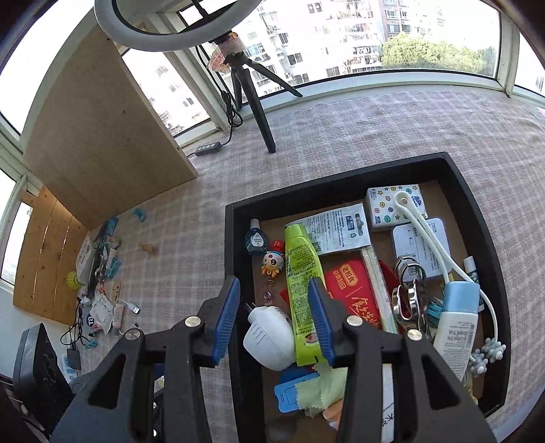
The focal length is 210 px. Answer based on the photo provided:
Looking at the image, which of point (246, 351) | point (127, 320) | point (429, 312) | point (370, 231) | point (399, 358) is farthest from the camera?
point (127, 320)

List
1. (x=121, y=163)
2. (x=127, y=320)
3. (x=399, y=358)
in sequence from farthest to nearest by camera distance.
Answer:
(x=121, y=163) > (x=127, y=320) > (x=399, y=358)

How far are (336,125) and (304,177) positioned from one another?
131mm

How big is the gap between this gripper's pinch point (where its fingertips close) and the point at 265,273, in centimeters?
14.3

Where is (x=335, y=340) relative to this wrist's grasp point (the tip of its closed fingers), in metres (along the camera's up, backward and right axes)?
(-0.006, 0.060, 0.022)

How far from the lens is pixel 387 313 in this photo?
0.16 m

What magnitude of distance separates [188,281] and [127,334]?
10.47 inches

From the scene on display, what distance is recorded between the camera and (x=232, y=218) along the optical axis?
269 mm

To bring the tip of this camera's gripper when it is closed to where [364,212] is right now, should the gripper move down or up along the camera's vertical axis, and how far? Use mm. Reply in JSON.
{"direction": "up", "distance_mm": 54}

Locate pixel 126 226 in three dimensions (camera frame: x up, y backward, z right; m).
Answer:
(0.004, -0.451, -0.385)

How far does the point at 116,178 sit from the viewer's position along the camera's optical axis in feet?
1.28

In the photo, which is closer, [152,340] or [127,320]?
[152,340]

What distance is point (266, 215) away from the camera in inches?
11.56

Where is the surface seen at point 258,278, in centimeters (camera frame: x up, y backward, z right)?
(-6.7, -27.1, -2.0)

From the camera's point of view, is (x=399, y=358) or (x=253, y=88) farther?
(x=253, y=88)

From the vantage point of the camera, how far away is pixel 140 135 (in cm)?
31.7

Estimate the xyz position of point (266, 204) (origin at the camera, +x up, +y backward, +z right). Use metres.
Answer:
(0.030, -0.275, -0.009)

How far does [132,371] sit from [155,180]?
17.77 inches

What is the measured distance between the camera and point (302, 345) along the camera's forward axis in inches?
6.82

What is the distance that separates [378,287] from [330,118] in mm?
319

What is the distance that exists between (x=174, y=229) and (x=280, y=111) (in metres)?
0.34

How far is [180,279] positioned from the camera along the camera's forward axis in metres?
0.32

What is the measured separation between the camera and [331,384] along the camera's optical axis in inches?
5.86

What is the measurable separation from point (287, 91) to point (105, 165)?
17.94 inches

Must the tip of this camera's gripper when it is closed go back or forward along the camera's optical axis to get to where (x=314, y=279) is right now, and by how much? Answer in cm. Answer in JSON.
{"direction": "back", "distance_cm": 2.0}

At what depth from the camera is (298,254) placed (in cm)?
22.8

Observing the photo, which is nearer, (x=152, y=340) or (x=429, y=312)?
(x=152, y=340)
